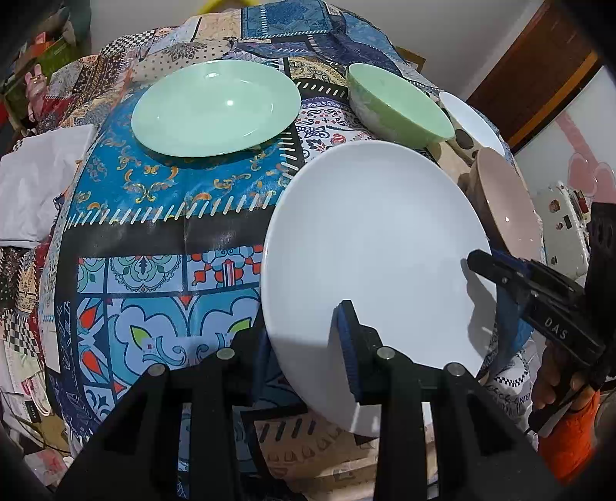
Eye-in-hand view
Operator: how far is it the mint plate at x=215, y=108 to the patchwork tablecloth at x=161, y=246
Robot: around 15.9 cm
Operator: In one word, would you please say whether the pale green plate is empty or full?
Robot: Empty
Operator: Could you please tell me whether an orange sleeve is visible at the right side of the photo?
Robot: Yes, an orange sleeve is visible on the right.
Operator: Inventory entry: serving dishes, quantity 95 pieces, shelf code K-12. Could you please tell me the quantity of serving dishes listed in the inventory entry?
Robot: The listed quantity is 95 pieces.
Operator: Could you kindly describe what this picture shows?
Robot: Black grippers reach over a patchwork-patterned cloth, with a white dish in front and pale green, white and pinkish-brown dishes around it.
Operator: How far is the mint plate at x=215, y=108 beyond the spot at x=373, y=413 as seen from the camera?
Robot: around 11.3 cm
Operator: Which has the larger distance to the camera, the spot at x=335, y=153 or the spot at x=315, y=352?
Robot: the spot at x=335, y=153
